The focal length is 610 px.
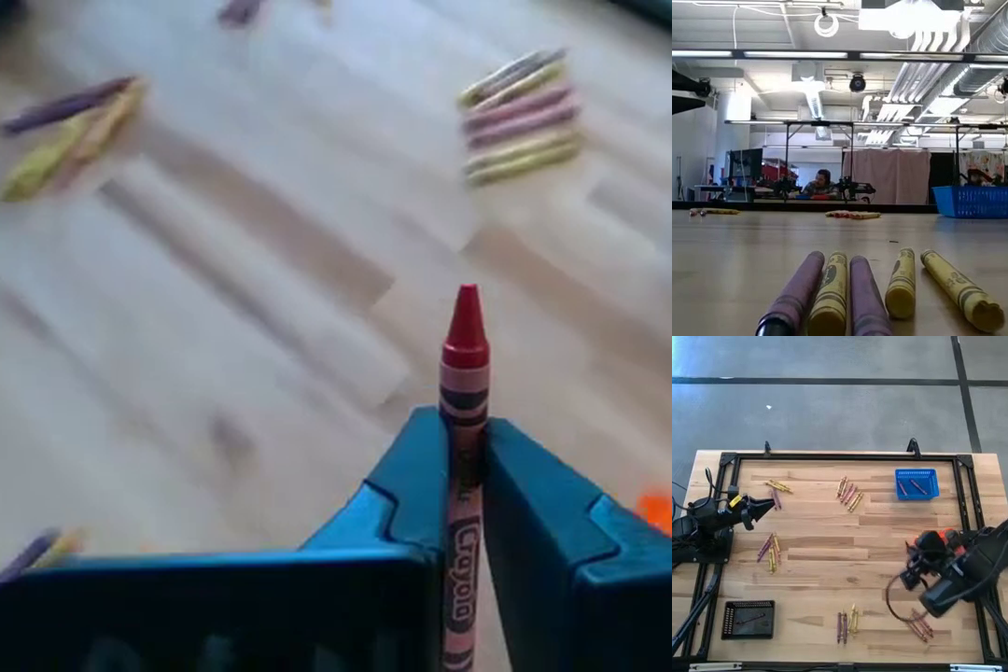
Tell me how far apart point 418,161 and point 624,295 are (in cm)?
18.1

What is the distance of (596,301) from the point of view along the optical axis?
38.8cm

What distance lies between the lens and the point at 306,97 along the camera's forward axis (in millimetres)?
498

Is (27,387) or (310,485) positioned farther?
(27,387)

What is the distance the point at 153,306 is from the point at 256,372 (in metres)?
0.091

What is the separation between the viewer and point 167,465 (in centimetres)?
38.8

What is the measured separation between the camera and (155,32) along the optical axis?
0.556 m

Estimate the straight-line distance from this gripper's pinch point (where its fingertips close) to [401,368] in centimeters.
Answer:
28.4

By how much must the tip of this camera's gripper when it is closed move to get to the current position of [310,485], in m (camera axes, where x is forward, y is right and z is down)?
(0.262, -0.039, 0.071)

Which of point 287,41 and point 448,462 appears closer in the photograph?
point 448,462

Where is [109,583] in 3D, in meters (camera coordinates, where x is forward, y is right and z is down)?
(0.038, -0.013, 0.015)

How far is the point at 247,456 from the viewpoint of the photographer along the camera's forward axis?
38.2cm

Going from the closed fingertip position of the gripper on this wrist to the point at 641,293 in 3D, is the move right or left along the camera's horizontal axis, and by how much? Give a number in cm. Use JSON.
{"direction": "right", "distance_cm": 17.9}

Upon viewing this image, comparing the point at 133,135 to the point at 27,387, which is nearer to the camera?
the point at 27,387

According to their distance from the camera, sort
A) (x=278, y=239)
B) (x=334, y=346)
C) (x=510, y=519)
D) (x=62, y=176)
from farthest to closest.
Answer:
(x=62, y=176), (x=278, y=239), (x=334, y=346), (x=510, y=519)

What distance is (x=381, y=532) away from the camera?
0.212 ft

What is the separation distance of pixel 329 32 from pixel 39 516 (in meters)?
0.429

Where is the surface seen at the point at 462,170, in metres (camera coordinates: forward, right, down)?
(0.446, 0.095, -0.124)

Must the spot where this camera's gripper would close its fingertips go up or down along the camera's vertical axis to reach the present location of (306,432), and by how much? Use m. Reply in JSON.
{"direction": "down", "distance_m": 0.041}

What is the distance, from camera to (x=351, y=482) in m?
0.365

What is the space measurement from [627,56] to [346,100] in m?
0.234

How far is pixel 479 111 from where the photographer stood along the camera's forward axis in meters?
0.461

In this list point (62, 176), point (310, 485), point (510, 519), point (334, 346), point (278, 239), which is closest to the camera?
point (510, 519)

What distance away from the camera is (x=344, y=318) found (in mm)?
411

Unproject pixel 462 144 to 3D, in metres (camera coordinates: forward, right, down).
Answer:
(0.456, 0.097, -0.147)

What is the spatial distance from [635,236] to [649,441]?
0.483 feet

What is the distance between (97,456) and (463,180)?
310mm
